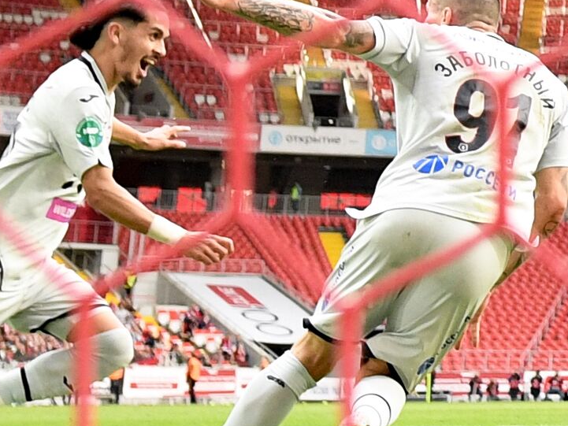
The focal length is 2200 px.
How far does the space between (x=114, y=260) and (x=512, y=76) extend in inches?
559

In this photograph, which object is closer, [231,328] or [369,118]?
[231,328]

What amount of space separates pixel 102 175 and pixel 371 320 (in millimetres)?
644

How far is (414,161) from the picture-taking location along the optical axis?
179 inches

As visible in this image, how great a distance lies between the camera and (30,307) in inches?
216

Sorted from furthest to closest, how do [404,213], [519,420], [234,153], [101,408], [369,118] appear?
[369,118] → [101,408] → [519,420] → [404,213] → [234,153]

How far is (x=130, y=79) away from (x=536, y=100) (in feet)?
3.27

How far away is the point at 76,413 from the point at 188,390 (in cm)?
2084

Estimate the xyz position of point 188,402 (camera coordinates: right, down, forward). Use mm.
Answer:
(-1038, 2068, 23878)

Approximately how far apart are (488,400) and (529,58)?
22.5 metres

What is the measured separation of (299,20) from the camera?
12.1ft

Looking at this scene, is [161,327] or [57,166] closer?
[57,166]

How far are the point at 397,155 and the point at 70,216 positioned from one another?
3.60 ft

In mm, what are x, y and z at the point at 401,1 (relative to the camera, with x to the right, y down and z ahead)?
(173, -312, 3259)

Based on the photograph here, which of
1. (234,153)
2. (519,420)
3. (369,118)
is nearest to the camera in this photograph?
(234,153)

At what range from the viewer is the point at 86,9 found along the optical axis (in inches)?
139

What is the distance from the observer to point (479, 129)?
448cm

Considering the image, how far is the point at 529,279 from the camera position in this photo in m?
27.8

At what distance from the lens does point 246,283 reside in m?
23.4

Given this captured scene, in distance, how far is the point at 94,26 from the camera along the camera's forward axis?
505 centimetres

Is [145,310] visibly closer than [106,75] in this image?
No

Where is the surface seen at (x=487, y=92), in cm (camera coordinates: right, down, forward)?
(41, -25, 450)

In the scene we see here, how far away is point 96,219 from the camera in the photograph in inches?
903
